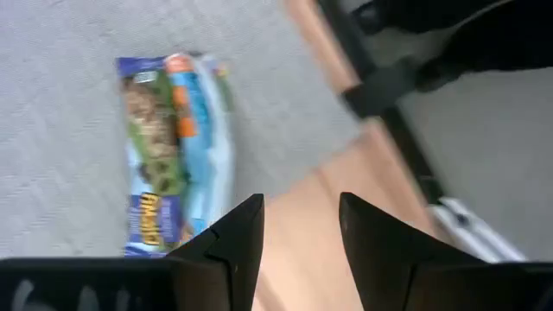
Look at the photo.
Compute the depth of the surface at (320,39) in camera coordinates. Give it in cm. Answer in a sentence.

Relative to the camera, the surface at (320,39) sits at a depth of 21 cm.

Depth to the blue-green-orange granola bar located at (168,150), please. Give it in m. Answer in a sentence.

Seen from the camera, the blue-green-orange granola bar located at (168,150) lies at a depth of 0.18 m.

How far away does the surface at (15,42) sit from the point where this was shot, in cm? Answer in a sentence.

The camera sees the surface at (15,42) at a depth of 18 cm.

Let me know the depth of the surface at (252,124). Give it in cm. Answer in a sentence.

The camera is separated from the surface at (252,124) by 21 cm.

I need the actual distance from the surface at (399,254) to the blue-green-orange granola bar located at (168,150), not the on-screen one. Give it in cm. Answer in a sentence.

The surface at (399,254) and the blue-green-orange granola bar located at (168,150) sit about 15 cm from each other.

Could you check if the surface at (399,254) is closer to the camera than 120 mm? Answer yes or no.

yes

